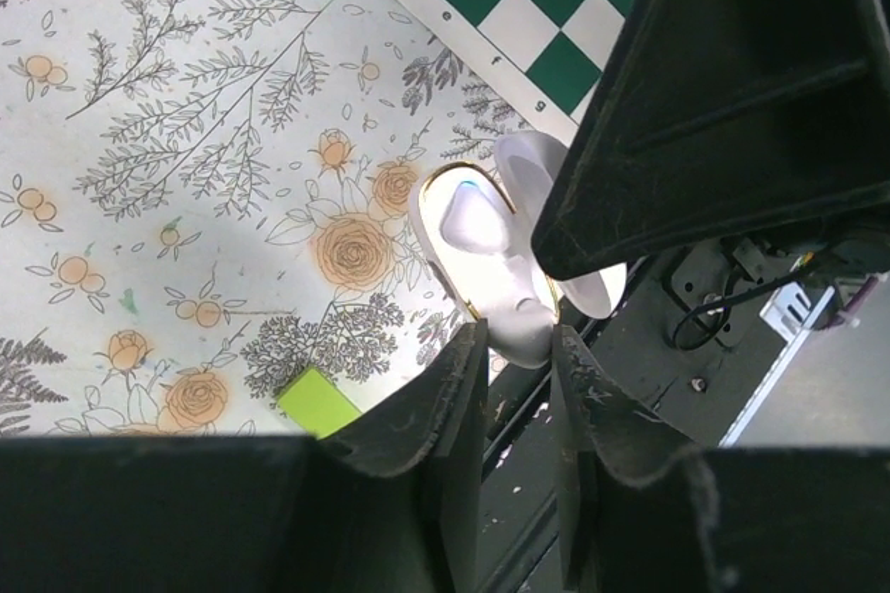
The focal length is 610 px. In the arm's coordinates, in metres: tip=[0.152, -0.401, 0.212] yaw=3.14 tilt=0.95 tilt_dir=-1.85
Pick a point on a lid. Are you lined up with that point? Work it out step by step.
Lid: at (529, 153)
Spot straight below the gripper: (509, 334)
Error right in the image ≈ 0.002 m
Error up in the image ≈ 0.044 m
Image right, in the arm's axes = (cos(yaw), sin(yaw)) = (cos(3.14), sin(3.14)) = (-1.000, 0.002)
Image up, in the arm's axes = (-sin(yaw), cos(yaw)) = (-0.002, -1.000)
Move = error right * image right + error up * image up = 0.002 * (-1.000, 0.002) + 0.044 * (-0.002, -1.000) = (-0.002, -0.044) m
Target = tip + move = (0.152, -0.401) + (-0.002, -0.044) = (0.150, -0.445) m
Length of the move = sqrt((-0.002)^2 + (-0.044)^2) = 0.044 m
Lined up (within 0.02 m)? 0.044 >= 0.02, so no
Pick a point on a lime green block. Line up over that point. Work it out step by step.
Lime green block: at (313, 402)
Spot straight below the gripper: (509, 334)
Error right in the image ≈ -0.040 m
Error up in the image ≈ -0.050 m
Image right, in the arm's axes = (cos(yaw), sin(yaw)) = (cos(3.14), sin(3.14)) = (-1.000, 0.002)
Image up, in the arm's axes = (-sin(yaw), cos(yaw)) = (-0.002, -1.000)
Move = error right * image right + error up * image up = -0.040 * (-1.000, 0.002) + (-0.050) * (-0.002, -1.000) = (0.040, 0.050) m
Target = tip + move = (0.152, -0.401) + (0.040, 0.050) = (0.192, -0.351) m
Length of the move = sqrt(0.040^2 + 0.050^2) = 0.064 m
Lined up before moving (within 0.02 m)? 0.064 >= 0.02, so no
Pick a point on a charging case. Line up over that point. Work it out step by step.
Charging case: at (476, 217)
Spot straight below the gripper: (509, 334)
Error right in the image ≈ -0.008 m
Error up in the image ≈ 0.029 m
Image right, in the arm's axes = (cos(yaw), sin(yaw)) = (cos(3.14), sin(3.14)) = (-1.000, 0.002)
Image up, in the arm's axes = (-sin(yaw), cos(yaw)) = (-0.002, -1.000)
Move = error right * image right + error up * image up = -0.008 * (-1.000, 0.002) + 0.029 * (-0.002, -1.000) = (0.008, -0.029) m
Target = tip + move = (0.152, -0.401) + (0.008, -0.029) = (0.160, -0.430) m
Length of the move = sqrt(0.008^2 + (-0.029)^2) = 0.030 m
Lined up before moving (within 0.02 m)? 0.030 >= 0.02, so no
